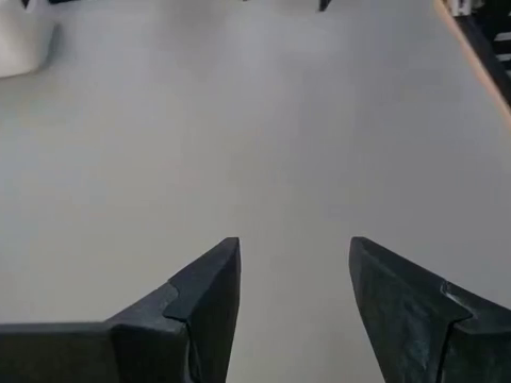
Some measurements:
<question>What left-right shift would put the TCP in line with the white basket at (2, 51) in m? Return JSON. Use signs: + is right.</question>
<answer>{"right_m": -0.299}</answer>
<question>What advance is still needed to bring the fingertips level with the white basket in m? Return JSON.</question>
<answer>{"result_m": 0.311}</answer>
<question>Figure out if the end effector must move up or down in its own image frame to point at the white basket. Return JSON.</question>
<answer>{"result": "up"}</answer>
